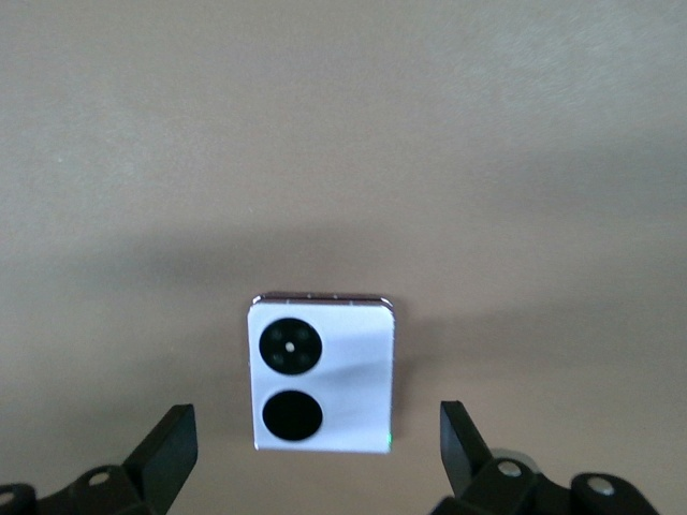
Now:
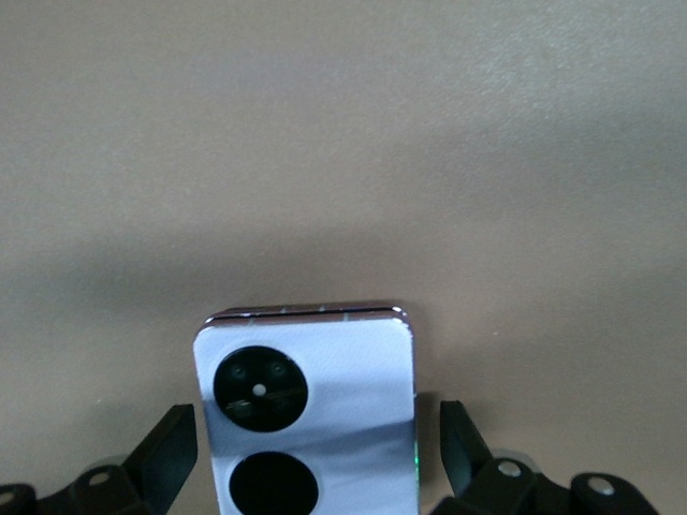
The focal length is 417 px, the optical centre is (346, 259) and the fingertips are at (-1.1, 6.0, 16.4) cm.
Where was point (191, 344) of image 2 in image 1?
[241, 312]
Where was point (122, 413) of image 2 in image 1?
[172, 359]
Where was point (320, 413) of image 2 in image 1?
[328, 365]
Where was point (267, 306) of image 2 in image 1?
[297, 291]
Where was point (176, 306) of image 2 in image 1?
[219, 283]
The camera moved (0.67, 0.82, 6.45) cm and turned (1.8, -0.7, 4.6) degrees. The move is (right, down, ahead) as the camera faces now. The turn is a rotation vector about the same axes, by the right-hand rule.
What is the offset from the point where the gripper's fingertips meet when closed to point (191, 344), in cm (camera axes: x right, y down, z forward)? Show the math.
In image 1: (241, 312)
Lens distortion: small
Without the rotation = (241, 312) rotated by (-1.8, 0.7, -4.6) degrees = (251, 333)
Disparity in x = 251 - 191 = 60 px
Pixels from centre = 251 - 346 = -95 px
Depth = (focal length * move right - pixels from centre * move ahead) / disparity = (417 * 0.67 - (-95) * 6.45) / 60 = (279.39 - (-612.75)) / 60 = 892.14 / 60 = 14.9 cm
Right of the camera = (x - centre x) * depth / focal length = (191 - 346) * 14.9 / 417 = -5.5 cm
Down from the camera = (y - centre y) * depth / focal length = (344 - 259) * 14.9 / 417 = 3.0 cm
From the fingertips = (right, down, depth) - fingertips = (-5.5, 3.0, 14.9) - (-1.1, 6.0, 16.4) = (-4.4, -3.0, -1.5) cm
Between the fingers? no
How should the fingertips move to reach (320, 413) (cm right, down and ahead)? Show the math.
In image 1: (328, 365)
Lens distortion: small
Without the rotation = (328, 365) rotated by (-1.8, 0.7, -4.6) degrees = (342, 380)
Disparity in y = 380 - 413 = -33 px
Pixels from centre = 380 - 259 = 121 px
Depth = (focal length * move down - pixels from centre * move ahead) / disparity = (417 * 0.82 - 121 * 6.45) / (-33) = (341.94 - 780.45) / (-33) = -438.51 / (-33) = 13.3 cm
Right of the camera = (x - centre x) * depth / focal length = (320 - 346) * 13.3 / 417 = -0.8 cm
Down from the camera = (y - centre y) * depth / focal length = (413 - 259) * 13.3 / 417 = 4.9 cm
From the fingertips = (right, down, depth) - fingertips = (-0.8, 4.9, 13.3) - (-1.1, 6.0, 16.4) = (0.3, -1.1, -3.1) cm
Between the fingers? maybe
